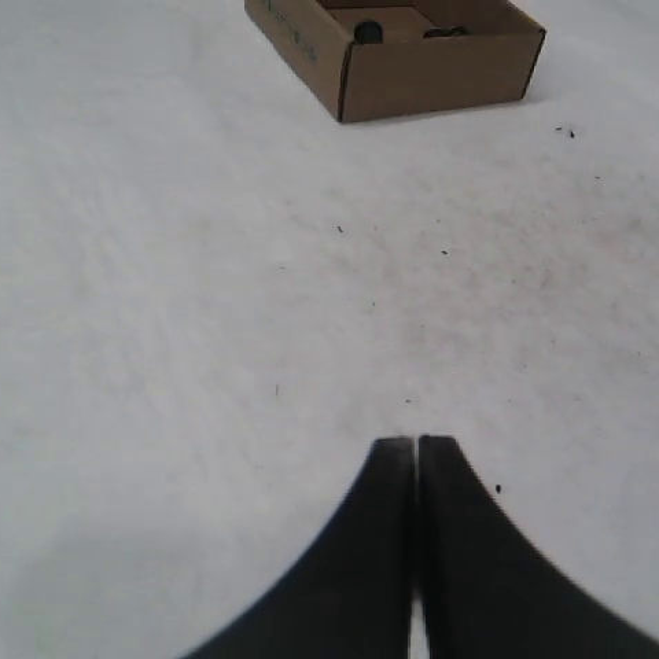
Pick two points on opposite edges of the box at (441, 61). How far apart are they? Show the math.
Real span ≈ 17.3 cm
Edges: (284, 61), (537, 61)
Apparent span = 537 - 284 = 253 px
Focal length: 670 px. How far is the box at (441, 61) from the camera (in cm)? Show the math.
Distance from the camera = focal length × real span / apparent span = 670 × 17.3 / 253 = 45.8 cm
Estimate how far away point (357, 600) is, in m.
0.07
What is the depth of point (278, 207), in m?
0.35
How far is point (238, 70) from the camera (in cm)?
44.0
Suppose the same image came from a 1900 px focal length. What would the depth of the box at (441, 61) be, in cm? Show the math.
Distance from the camera = focal length × real span / apparent span = 1900 × 17.3 / 253 = 129.9 cm
